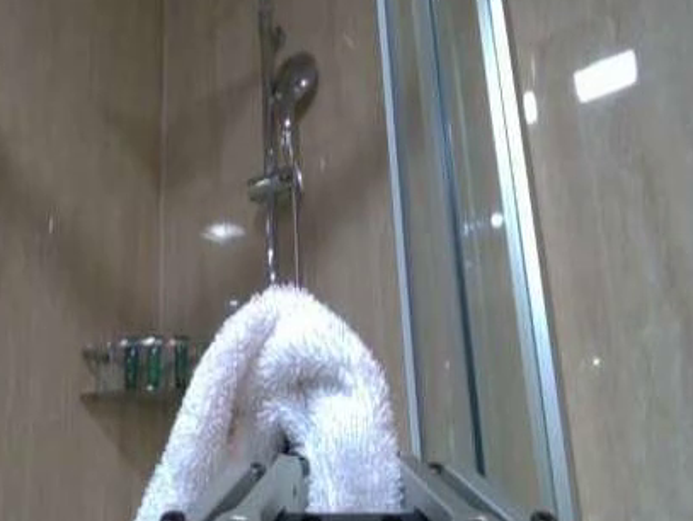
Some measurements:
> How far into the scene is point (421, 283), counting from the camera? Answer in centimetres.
52.8 cm
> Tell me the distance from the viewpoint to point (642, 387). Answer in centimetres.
77.4 cm
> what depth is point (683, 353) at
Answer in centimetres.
75.8 cm
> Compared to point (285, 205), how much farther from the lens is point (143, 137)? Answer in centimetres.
18.8 cm
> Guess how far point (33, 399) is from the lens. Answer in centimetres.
99.7 cm
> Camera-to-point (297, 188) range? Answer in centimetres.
114.6 cm
